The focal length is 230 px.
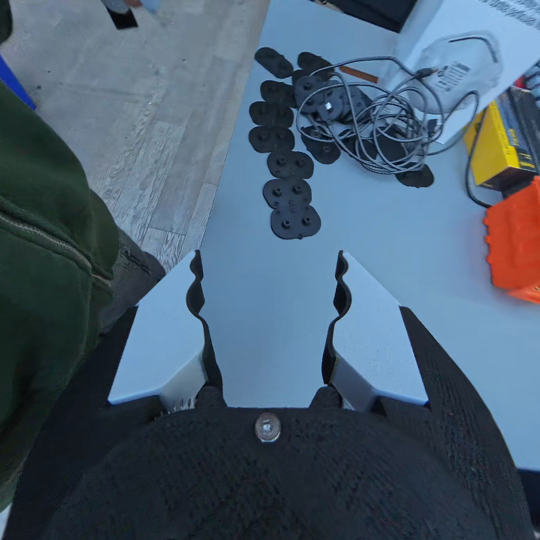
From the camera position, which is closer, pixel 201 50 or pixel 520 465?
pixel 520 465

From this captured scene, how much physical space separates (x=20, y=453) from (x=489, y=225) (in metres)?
0.601

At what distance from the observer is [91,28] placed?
4.204 ft

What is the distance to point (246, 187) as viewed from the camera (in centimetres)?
31.6

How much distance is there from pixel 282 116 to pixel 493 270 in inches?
15.79

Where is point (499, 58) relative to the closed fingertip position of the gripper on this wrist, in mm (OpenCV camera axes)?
(297, -260, 140)

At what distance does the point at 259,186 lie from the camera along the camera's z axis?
1.052 ft

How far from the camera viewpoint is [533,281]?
0.285 metres

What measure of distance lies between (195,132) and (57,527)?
146.1 cm

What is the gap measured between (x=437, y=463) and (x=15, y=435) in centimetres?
23.9

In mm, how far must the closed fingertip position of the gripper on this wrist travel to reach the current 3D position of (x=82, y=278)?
162

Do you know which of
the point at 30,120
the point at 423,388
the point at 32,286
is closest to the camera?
the point at 423,388

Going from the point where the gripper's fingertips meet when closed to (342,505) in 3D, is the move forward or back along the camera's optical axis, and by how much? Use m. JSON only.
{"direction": "back", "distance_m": 0.113}

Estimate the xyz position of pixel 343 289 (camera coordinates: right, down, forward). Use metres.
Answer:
(0.032, 0.009, 0.100)

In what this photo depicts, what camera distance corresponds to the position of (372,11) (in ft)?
3.467

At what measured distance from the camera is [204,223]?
1.080m

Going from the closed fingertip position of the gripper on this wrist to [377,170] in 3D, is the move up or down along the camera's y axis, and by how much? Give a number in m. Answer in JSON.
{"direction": "up", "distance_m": 0.140}

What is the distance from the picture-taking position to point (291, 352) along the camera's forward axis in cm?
26.4

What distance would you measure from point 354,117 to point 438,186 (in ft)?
0.670

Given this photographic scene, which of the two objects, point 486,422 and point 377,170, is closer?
point 486,422

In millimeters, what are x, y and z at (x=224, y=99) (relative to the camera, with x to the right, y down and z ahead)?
(-262, -987, 1313)

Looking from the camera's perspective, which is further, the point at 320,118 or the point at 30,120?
the point at 320,118

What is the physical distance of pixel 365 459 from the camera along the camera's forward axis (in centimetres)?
4.5

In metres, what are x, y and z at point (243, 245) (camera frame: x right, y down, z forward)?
(-0.033, -0.032, 0.291)

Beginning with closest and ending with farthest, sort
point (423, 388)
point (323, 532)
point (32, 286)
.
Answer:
point (323, 532)
point (423, 388)
point (32, 286)

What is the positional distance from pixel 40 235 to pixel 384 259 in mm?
362

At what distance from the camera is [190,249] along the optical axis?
1034mm
